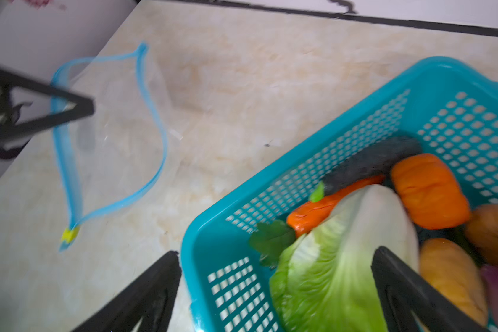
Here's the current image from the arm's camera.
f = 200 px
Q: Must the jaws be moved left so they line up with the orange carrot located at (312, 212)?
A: no
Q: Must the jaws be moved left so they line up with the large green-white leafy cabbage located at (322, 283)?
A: no
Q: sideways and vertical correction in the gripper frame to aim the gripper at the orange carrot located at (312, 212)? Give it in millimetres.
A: right by 49 millimetres / down by 98 millimetres
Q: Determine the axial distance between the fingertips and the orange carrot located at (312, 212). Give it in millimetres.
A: 128 millimetres
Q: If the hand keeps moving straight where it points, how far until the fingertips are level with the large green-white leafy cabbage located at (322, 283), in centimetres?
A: 5.2 centimetres
